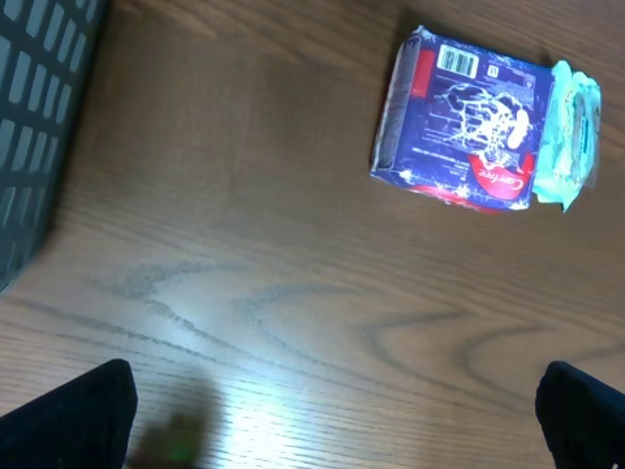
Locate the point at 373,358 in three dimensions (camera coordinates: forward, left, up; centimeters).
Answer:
(39.0, -5.7, -11.5)

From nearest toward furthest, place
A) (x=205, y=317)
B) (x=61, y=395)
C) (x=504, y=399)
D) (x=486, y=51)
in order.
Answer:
1. (x=61, y=395)
2. (x=486, y=51)
3. (x=205, y=317)
4. (x=504, y=399)

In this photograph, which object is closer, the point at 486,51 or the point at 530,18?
the point at 486,51

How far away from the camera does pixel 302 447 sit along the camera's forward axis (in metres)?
0.387

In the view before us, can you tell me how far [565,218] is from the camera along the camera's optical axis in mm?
406

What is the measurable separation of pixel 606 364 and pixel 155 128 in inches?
19.48

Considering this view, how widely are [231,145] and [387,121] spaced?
133mm

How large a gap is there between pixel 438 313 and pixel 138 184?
0.949 feet

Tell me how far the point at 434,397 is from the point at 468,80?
28.9 centimetres

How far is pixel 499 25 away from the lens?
1.260 ft

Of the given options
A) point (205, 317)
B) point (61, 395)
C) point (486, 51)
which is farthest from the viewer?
point (205, 317)

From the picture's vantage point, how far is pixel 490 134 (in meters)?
0.329

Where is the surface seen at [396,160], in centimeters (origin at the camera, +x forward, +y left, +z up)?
(32.5, -6.5, 5.7)

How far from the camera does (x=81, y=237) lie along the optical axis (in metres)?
0.352

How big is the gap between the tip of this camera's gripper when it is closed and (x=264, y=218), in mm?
282

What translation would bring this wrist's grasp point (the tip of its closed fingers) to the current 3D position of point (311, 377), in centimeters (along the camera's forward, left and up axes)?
(28.9, 0.4, -9.5)

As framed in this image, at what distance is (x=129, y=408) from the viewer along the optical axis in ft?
0.336

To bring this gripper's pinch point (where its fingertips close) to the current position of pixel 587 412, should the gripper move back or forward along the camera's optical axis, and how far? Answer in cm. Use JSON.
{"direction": "back", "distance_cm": 2.0}

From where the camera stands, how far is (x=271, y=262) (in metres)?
0.373

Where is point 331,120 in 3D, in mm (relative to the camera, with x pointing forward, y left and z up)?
(371, -17, 100)

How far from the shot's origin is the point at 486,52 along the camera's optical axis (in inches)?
12.91

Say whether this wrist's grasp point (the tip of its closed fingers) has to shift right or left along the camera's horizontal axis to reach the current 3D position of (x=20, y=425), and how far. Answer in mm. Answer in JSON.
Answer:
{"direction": "left", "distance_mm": 50}

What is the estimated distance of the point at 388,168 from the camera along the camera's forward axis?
33.0 cm

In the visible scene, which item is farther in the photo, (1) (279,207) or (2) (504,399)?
(2) (504,399)

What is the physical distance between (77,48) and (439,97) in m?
0.259

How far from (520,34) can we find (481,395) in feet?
1.148
